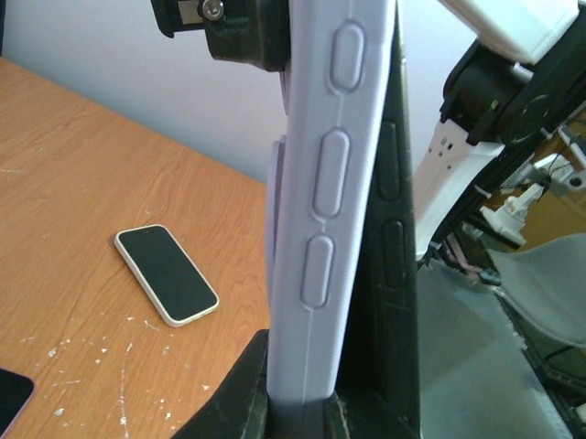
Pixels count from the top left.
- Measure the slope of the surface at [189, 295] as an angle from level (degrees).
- approximately 1 deg
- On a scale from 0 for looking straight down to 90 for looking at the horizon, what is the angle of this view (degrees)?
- approximately 60 deg
